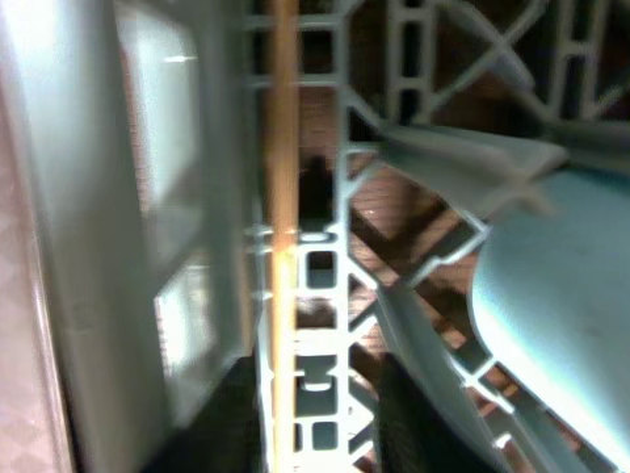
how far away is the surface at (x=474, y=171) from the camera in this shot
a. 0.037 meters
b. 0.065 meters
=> b. 0.065 meters
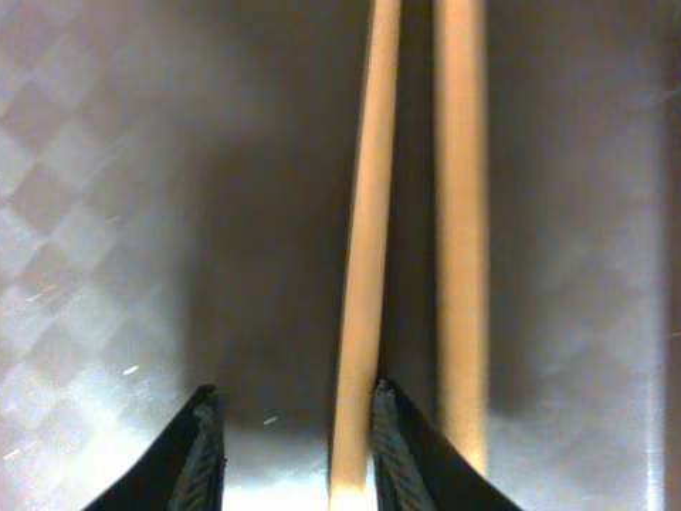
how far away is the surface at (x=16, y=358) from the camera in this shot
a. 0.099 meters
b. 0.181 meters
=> a. 0.099 meters
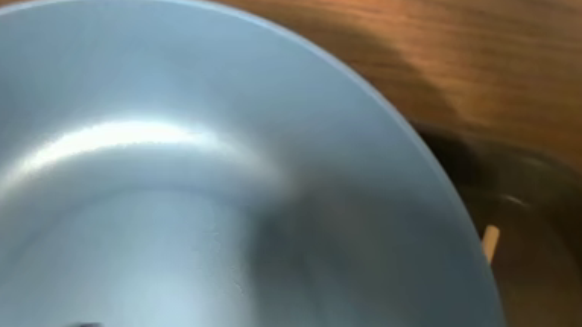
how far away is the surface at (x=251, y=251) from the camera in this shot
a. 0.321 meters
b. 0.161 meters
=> b. 0.161 meters
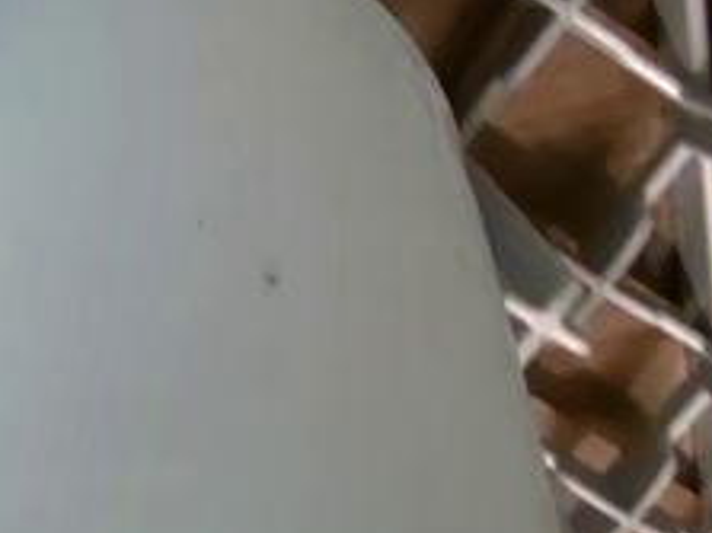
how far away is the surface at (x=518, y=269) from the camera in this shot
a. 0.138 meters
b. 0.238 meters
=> a. 0.138 meters
